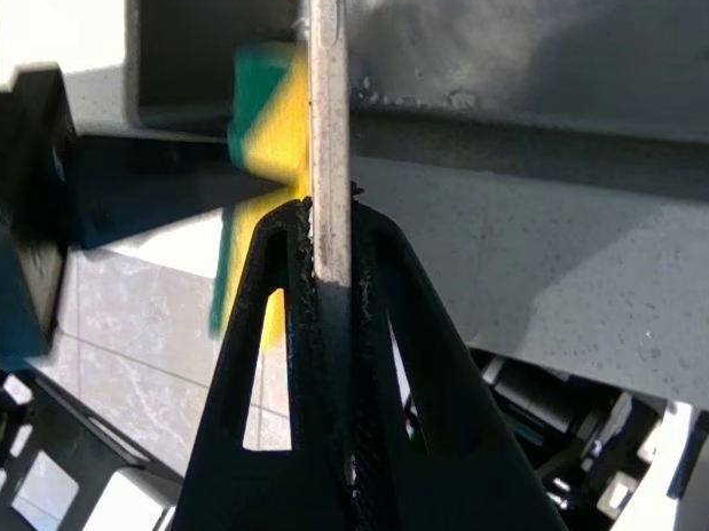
> Along the viewing direction, how far away is the spot at pixel [617, 283]? Tell me briefly.
Close to 15.7 inches.
> Need depth of the spot at pixel [612, 230] from the camera. Tell me briefly.
Close to 15.6 inches.
> What depth does the camera see the spot at pixel [69, 497] at? Tell me briefly.
Its depth is about 23.1 inches.
> What depth would a depth sensor at the camera report for the spot at pixel [71, 467]? Tell me briefly.
Roughly 23.3 inches.
> Give me the range from the camera to the spot at pixel [390, 171]. Tell me briefly.
About 17.6 inches from the camera.
> Can you tell if the spot at pixel [409, 70] is more than 20 inches away from the camera? (yes/no)
yes
> How far into the scene is the spot at pixel [42, 423], counting from the camera? Tell me briefly.
Approximately 24.0 inches.
> what's the real distance the spot at pixel [69, 497] to the spot at pixel [409, 70]
Tell me briefly.
Roughly 18.1 inches.
